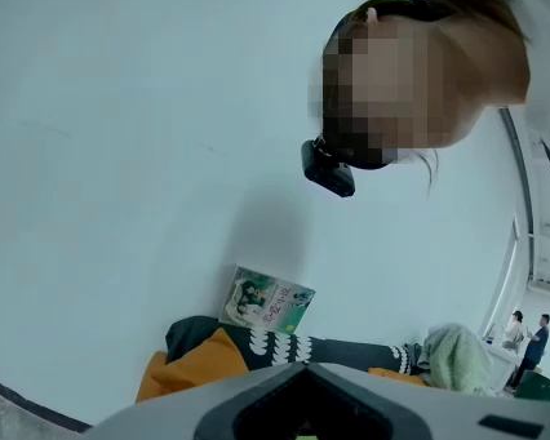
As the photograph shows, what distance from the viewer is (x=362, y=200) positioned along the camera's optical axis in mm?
529

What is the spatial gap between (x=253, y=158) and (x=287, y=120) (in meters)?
0.13

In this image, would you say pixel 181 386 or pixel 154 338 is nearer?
pixel 181 386

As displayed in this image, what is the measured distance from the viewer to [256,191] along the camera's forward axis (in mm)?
450

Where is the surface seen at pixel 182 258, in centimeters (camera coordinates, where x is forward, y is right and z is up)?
(40.4, -20.0, -7.7)

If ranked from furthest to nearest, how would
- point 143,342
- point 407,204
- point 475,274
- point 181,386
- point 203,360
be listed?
point 475,274, point 407,204, point 143,342, point 203,360, point 181,386

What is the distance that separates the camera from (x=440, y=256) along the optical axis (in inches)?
26.30

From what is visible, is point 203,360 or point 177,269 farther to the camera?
point 177,269

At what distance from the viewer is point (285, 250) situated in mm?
468

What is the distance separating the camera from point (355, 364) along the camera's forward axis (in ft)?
1.54

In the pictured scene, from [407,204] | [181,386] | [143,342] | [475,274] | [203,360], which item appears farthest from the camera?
[475,274]

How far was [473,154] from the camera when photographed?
0.76 meters

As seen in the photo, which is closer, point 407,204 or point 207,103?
point 207,103

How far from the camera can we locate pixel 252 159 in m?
0.45

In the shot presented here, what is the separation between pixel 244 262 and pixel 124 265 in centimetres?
26.4

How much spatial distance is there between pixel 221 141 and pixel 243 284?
0.32 m

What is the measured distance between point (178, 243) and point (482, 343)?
3.279ft

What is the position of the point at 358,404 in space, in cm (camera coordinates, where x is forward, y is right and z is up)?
(4.4, 2.7, -6.3)

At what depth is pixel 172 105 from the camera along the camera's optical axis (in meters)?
0.39

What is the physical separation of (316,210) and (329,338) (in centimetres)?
38.7

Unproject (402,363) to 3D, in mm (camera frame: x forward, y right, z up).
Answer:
(553, 519, -579)

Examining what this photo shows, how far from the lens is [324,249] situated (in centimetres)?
49.7

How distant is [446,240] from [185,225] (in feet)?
3.26
